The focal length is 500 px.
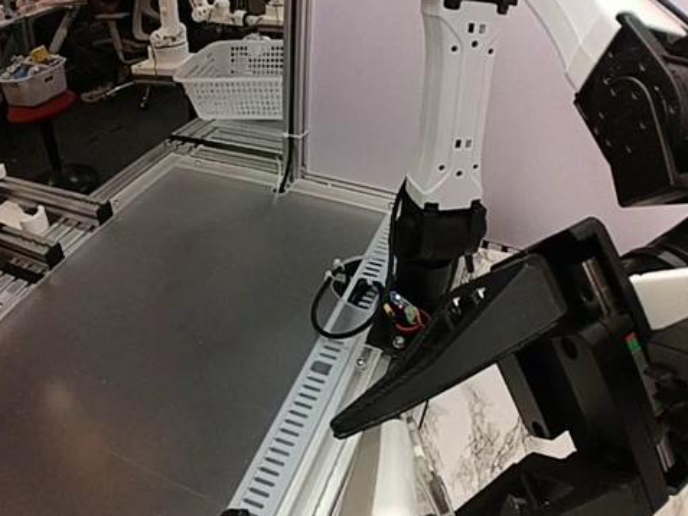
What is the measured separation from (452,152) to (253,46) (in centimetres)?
79.5

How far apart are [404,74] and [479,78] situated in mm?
276

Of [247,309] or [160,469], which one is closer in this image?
[160,469]

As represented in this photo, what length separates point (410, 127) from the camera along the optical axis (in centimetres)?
68.8

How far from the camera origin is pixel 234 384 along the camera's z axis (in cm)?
47.0

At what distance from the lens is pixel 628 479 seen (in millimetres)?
124

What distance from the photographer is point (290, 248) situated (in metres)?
0.65

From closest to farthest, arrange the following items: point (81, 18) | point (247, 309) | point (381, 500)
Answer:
point (381, 500) < point (247, 309) < point (81, 18)

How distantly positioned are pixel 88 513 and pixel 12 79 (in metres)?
2.15

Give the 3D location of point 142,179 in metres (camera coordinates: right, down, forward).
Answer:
(-0.335, -0.132, 0.773)

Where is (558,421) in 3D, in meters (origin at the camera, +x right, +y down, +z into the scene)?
(0.082, 0.062, 0.171)

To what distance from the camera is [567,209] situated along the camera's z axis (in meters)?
0.66

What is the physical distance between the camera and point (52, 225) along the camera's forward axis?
0.67 m

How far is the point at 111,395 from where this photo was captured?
445 mm

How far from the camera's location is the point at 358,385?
1.558 feet

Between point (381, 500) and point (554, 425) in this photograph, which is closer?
point (381, 500)

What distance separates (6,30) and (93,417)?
3050mm

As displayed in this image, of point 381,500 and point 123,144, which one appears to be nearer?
point 381,500

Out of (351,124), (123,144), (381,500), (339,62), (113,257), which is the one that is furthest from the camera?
(123,144)

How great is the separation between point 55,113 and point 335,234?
193.5 cm

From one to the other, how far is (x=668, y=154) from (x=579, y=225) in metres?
0.07

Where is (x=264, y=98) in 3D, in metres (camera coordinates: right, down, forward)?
(-0.151, -0.301, 0.902)

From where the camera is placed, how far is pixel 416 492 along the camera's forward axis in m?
0.08
